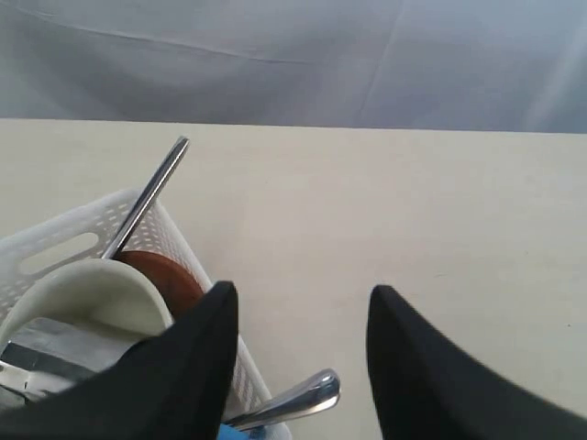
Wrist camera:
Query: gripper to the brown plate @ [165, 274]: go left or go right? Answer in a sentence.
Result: It's left for the brown plate @ [165, 274].
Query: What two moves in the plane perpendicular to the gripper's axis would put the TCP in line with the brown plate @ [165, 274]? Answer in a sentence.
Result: In the gripper frame, pointing the fingers straight at the brown plate @ [165, 274] calls for a shift of 8.7 centimeters left and 8.3 centimeters down.
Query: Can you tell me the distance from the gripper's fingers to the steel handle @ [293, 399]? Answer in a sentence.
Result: Distance is 12.0 centimeters.
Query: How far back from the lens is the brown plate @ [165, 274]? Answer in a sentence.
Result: The camera is 31.2 centimeters from the brown plate @ [165, 274].
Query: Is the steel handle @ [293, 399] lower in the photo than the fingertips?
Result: Yes.
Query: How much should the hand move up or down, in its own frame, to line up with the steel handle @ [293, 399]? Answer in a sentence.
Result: The gripper's vertical error to the steel handle @ [293, 399], expressed in its own frame, is 9.5 centimeters down.
